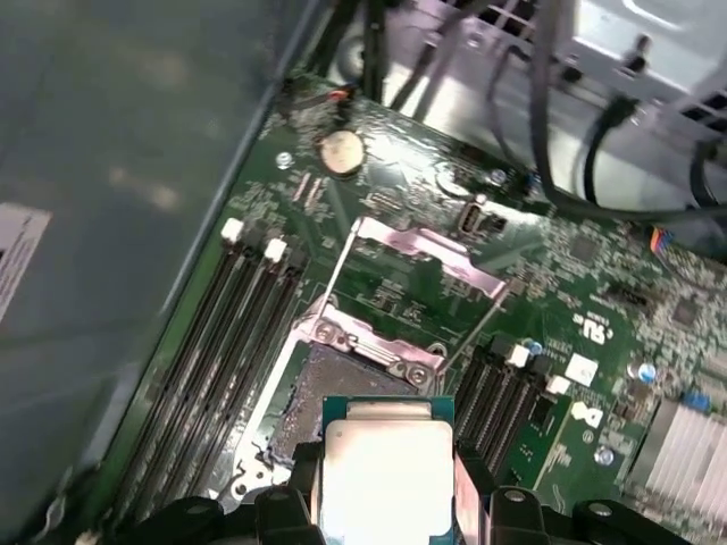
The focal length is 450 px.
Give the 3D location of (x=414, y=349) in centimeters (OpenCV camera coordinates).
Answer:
(2.3, 3.1, 19.6)

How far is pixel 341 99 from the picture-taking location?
197 millimetres

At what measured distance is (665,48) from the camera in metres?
0.134

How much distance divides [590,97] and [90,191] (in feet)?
0.760

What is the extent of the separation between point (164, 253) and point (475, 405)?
15.0cm

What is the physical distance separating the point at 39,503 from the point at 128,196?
128mm

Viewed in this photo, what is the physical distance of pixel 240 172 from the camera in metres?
0.211

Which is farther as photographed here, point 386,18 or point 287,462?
point 386,18

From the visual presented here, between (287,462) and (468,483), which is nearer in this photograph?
(468,483)

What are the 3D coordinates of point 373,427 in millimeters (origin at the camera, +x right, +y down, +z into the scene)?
(4, 50, 149)

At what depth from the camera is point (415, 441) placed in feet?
0.489

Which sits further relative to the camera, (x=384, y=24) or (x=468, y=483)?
(x=384, y=24)

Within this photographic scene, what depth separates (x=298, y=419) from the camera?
20.4cm

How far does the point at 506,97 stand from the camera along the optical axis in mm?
230

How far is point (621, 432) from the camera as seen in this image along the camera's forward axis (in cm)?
21.2

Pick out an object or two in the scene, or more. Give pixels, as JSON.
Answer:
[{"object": "socket", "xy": [342, 391]}]

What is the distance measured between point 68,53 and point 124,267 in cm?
7.7

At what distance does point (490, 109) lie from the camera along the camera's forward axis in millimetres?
229
